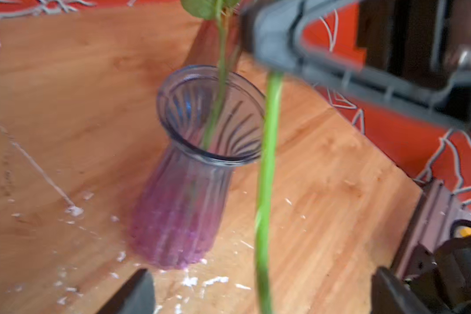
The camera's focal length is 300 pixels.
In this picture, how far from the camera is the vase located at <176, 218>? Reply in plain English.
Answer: The distance between the lens and the vase located at <176, 218> is 0.289 m.
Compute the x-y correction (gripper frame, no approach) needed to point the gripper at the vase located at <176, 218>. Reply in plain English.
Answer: To line the gripper up with the vase located at <176, 218> in its own frame, it should move 0.081 m to the left and 0.127 m down.
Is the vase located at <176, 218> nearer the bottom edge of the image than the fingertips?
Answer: No.
